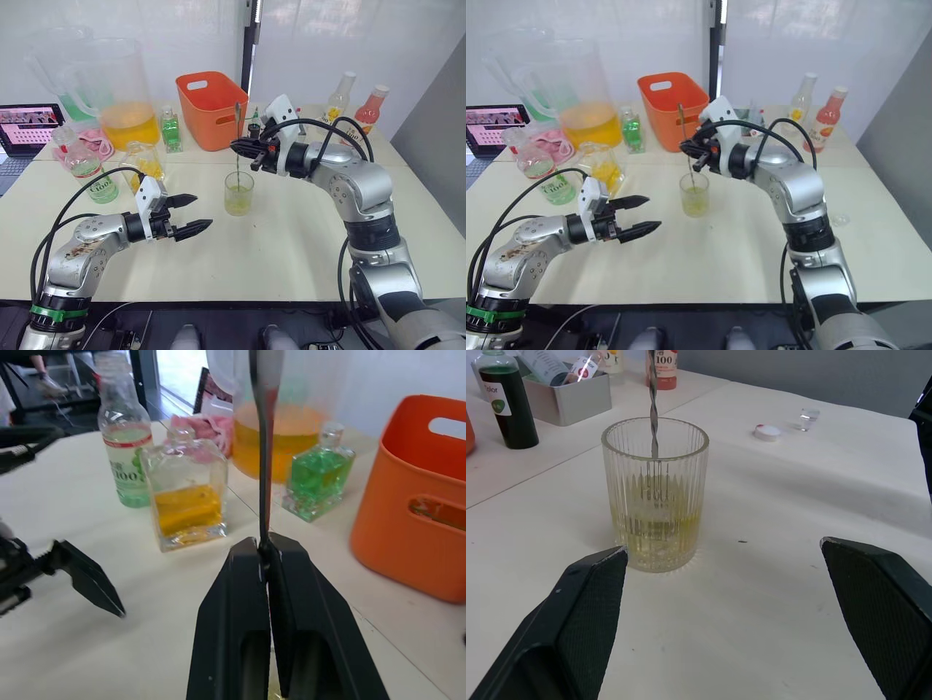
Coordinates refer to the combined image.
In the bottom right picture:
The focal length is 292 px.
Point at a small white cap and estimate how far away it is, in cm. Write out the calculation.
Position in the image: (766, 432)
Edges: (754, 429), (777, 436)
Size in the image = √((777 − 754)² + (436 − 429)²) = 24 px
Physical size ≈ 3.6 cm
Depth = focal length × physical size / size in the image = 292 × 3.6 / 24 = 43.8 cm
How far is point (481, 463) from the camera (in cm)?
32.8
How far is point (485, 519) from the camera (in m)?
0.256
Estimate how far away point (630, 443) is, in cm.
20.9
